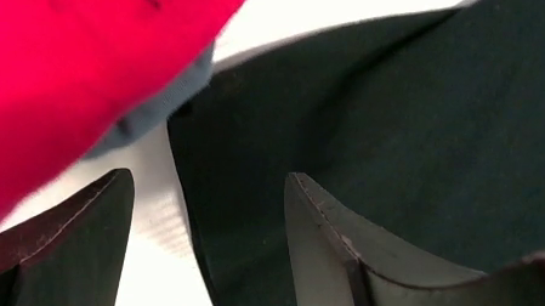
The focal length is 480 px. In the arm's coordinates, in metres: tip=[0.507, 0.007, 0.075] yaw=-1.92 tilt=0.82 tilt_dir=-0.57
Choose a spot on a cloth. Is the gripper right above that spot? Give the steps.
Cloth: pixel (461, 128)
Spot straight below the gripper: (187, 159)
Error right in the image ≈ 0.126 m
Error up in the image ≈ 0.011 m
Image right, in the arm's axes = (cos(yaw), sin(yaw)) = (cos(-1.92), sin(-1.92)) = (-0.342, -0.940)
Image up, in the arm's axes = (-sin(yaw), cos(yaw)) = (0.940, -0.342)
Move = error right · image right + error up · image up = 0.126 · (-0.342, -0.940) + 0.011 · (0.940, -0.342) = (-0.033, -0.122) m
New position = tip + move = (0.507, 0.007) + (-0.033, -0.122) = (0.474, -0.115) m
Length of the move = √((-0.033)² + (-0.122)²) = 0.126 m
Lined up (within 0.02 m)? 0.126 ≥ 0.02, so no
